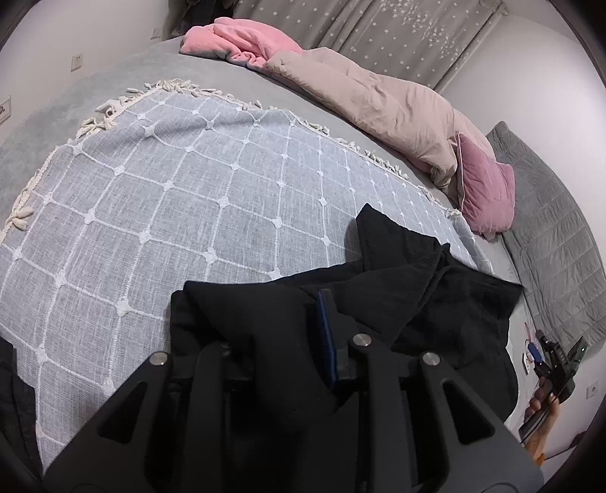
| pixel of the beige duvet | <379, 102> |
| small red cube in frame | No. |
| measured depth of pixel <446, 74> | 158.5 centimetres. |
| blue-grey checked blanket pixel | <171, 190> |
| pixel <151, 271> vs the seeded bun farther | Not found. |
